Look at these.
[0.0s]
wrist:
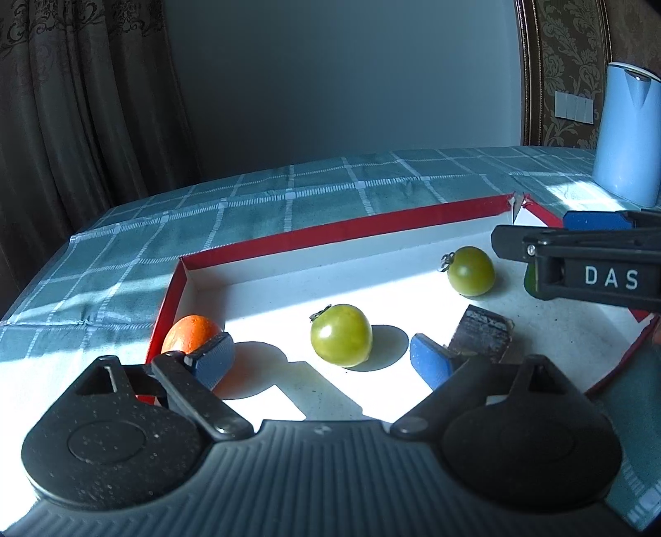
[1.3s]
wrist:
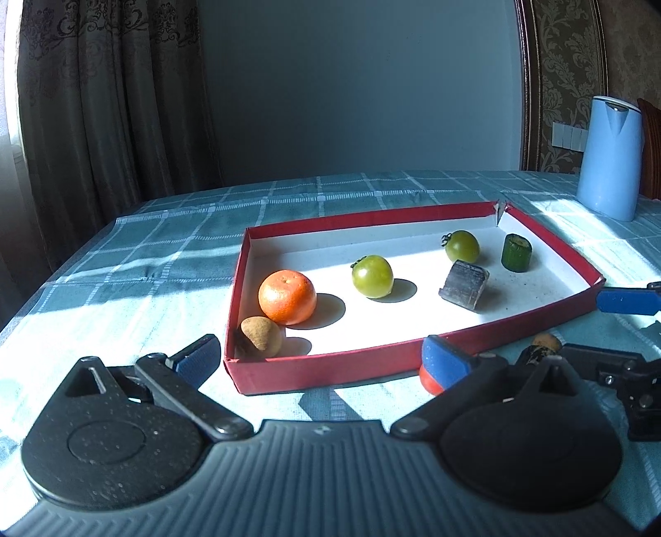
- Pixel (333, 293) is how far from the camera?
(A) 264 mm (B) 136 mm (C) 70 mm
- A
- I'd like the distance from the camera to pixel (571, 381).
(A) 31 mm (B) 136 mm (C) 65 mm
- C
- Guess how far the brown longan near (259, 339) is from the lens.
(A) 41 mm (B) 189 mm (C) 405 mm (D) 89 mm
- B
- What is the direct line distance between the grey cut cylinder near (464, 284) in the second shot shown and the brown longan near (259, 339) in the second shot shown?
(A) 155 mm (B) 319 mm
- A
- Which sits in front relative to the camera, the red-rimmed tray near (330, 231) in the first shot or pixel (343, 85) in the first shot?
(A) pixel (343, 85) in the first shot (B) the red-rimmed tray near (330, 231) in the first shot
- B
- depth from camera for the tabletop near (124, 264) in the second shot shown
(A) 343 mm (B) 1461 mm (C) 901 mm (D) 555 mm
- A
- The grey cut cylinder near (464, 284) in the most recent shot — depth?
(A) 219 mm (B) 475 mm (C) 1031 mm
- A
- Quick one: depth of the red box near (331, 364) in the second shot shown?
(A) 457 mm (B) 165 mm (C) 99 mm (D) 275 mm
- B
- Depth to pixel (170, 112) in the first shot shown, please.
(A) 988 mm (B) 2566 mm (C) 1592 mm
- A
